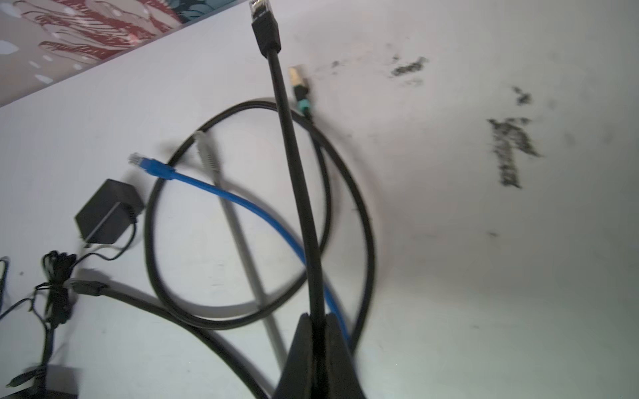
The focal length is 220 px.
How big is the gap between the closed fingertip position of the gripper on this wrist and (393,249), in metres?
0.082

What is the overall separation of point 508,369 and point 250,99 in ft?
0.878

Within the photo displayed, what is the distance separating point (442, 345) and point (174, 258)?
219 mm

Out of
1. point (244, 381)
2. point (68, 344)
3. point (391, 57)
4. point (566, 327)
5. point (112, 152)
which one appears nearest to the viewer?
point (566, 327)

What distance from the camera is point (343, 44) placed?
0.205m

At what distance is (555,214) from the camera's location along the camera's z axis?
0.134 m

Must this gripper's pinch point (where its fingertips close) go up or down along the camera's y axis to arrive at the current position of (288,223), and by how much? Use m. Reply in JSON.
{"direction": "up", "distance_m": 0.030}

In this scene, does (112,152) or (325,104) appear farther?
(112,152)

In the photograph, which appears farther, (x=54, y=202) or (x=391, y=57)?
(x=54, y=202)

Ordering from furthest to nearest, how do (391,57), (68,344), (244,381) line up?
(68,344) → (391,57) → (244,381)

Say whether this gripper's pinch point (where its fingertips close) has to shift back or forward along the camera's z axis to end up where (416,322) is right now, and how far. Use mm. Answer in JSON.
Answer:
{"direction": "forward", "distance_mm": 47}

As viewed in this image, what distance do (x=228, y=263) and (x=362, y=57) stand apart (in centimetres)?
20.2

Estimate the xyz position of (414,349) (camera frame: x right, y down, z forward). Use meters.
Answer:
(0.060, 0.089, 0.138)

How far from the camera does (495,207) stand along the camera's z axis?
14.3cm

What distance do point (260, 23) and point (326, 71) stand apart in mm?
85

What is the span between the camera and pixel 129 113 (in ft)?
0.887

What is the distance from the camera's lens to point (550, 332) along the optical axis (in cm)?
12.3

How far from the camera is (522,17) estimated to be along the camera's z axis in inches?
6.53

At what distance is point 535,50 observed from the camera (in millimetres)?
158

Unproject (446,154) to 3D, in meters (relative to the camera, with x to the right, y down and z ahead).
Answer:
(0.091, -0.028, 0.159)

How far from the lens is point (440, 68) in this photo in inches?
6.87

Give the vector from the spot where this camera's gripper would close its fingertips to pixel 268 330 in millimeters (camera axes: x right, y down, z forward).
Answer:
(-36, 42, 71)

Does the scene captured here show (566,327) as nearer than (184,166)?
Yes

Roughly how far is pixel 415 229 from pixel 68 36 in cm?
51.5

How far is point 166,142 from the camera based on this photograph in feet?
0.790

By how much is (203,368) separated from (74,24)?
448 millimetres

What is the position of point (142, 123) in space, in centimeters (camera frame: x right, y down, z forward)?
(-20.4, -7.9, 25.9)
